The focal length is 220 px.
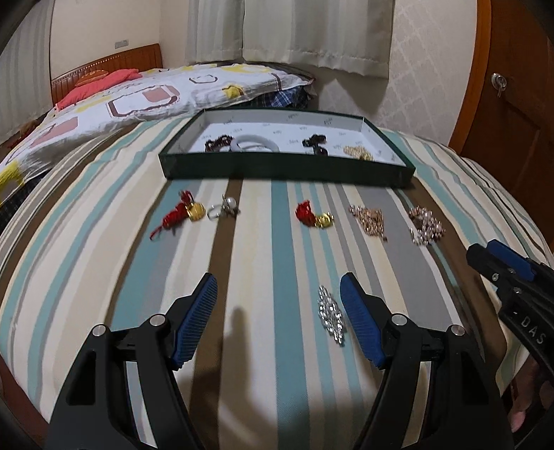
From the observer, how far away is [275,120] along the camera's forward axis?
0.394 metres

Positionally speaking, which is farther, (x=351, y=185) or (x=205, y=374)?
(x=351, y=185)

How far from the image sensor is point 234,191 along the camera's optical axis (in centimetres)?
23.4

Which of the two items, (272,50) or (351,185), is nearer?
(351,185)

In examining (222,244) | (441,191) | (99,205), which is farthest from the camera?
(441,191)

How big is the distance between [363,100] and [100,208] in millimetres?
1026

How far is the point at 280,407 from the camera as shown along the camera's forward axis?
93 mm

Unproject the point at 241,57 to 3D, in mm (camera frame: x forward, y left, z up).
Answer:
(1081, 232, 1070)

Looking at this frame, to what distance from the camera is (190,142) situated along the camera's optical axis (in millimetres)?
315

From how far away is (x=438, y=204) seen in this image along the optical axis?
243mm

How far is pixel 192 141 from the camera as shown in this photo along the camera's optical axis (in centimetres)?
32.2

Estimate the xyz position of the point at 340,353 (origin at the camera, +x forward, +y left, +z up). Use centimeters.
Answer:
(11.9, -4.1, -8.3)

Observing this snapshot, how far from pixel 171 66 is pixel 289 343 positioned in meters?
2.744

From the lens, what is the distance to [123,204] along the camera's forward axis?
20.9 cm

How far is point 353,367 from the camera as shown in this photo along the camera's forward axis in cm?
11.1

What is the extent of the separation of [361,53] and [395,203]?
0.772 metres

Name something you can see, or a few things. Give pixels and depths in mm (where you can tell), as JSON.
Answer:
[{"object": "black necklace", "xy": [314, 144]}, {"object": "white bangle", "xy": [256, 144]}, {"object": "pearl ring", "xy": [224, 209]}, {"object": "dark green tray", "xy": [286, 168], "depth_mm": 244}, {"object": "red-and-gold charm", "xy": [182, 213], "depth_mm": 195}, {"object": "gold chain", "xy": [369, 220]}]

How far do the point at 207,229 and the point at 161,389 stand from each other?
0.160 metres
